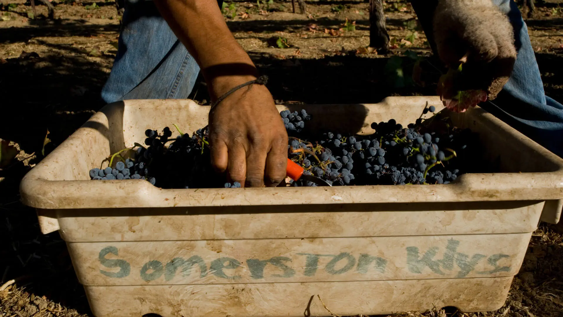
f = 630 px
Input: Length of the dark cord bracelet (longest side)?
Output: approx. 0.071 m
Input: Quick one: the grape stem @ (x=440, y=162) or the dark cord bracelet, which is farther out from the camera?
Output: the grape stem
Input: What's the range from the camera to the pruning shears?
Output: approx. 0.779 m
